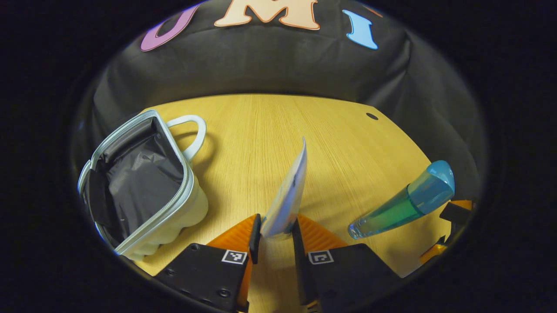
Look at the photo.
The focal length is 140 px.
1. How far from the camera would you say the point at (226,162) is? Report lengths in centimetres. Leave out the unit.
21.1
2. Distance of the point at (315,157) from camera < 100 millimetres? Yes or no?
No
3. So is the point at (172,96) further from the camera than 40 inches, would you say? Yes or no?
No
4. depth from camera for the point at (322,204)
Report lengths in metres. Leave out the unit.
0.165
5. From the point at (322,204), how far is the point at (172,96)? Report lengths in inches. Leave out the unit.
26.0
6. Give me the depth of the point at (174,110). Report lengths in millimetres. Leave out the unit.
361
